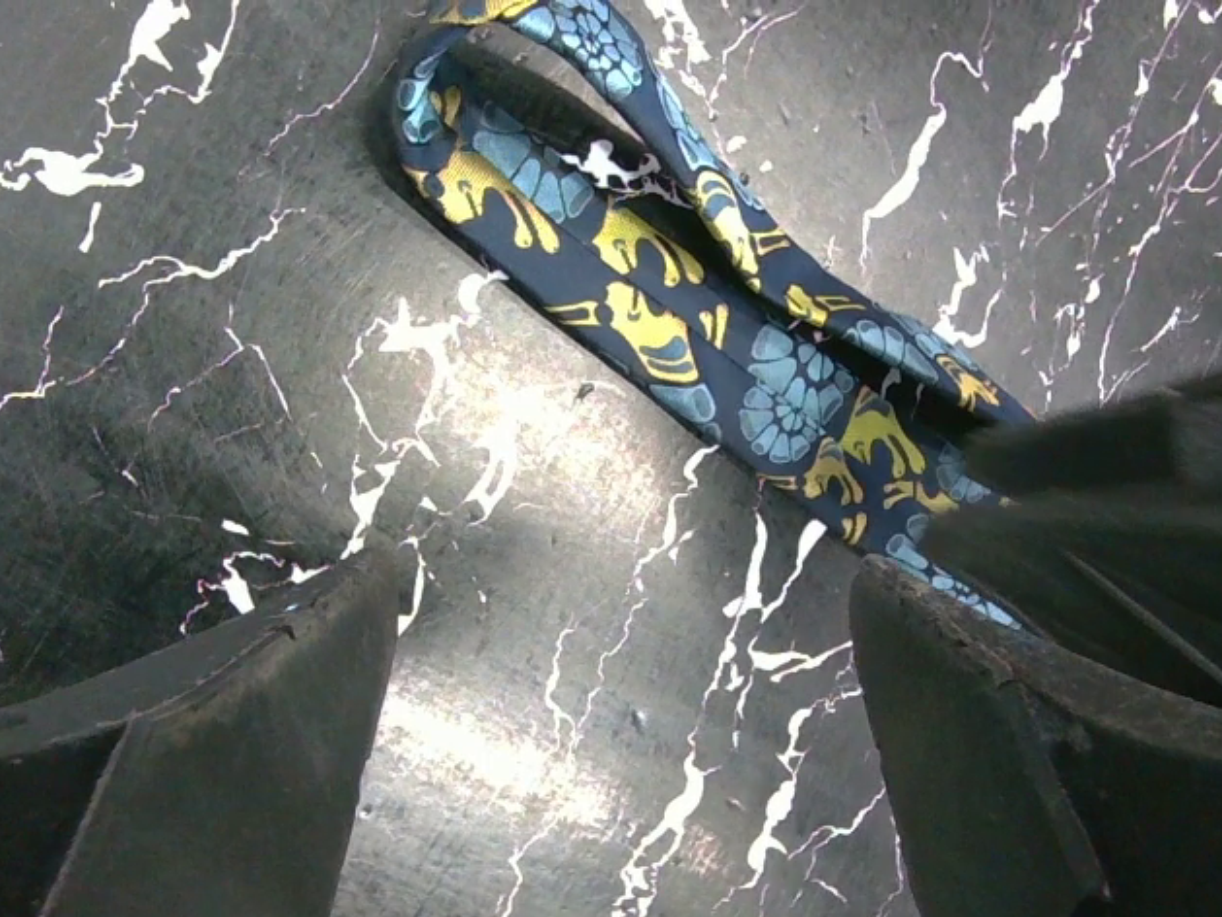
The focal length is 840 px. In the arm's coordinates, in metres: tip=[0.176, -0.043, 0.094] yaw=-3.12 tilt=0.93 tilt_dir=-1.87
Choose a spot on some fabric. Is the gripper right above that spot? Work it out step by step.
Fabric: pixel (811, 379)
Going straight down, the gripper lands at: (502, 535)
Offset right in the image ≈ 0.093 m
Offset up in the image ≈ 0.045 m
Image right, in the arm's axes = (cos(yaw), sin(yaw)) = (cos(-3.12), sin(-3.12)) = (-1.000, -0.022)
Image up, in the arm's axes = (-sin(yaw), cos(yaw)) = (0.022, -1.000)
Move = offset right × image right + offset up × image up = 0.093 × (-1.000, -0.022) + 0.045 × (0.022, -1.000) = (-0.092, -0.047) m
New position = tip + move = (0.176, -0.043) + (-0.092, -0.047) = (0.084, -0.090) m
Distance to move = √((-0.092)² + (-0.047)²) = 0.103 m
Lined up (within 0.02 m)? 0.103 ≥ 0.02, so no
